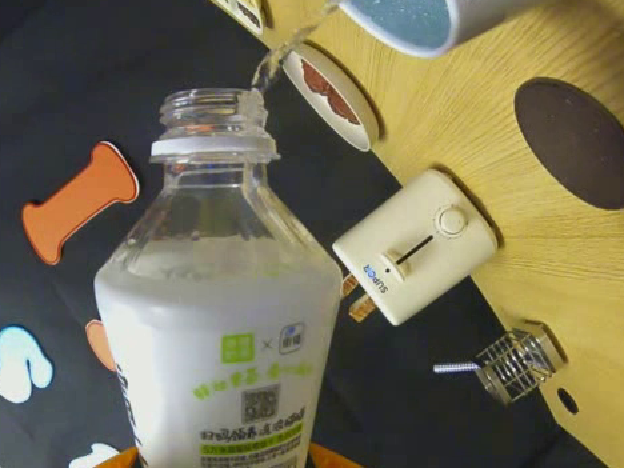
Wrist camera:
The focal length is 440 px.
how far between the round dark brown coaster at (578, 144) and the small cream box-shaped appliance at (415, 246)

about 0.197 metres

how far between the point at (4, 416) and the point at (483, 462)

about 1.129 metres

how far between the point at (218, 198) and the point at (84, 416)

about 0.930 metres

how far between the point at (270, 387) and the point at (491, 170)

about 0.312 metres

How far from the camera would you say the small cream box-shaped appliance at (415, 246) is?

about 0.383 metres

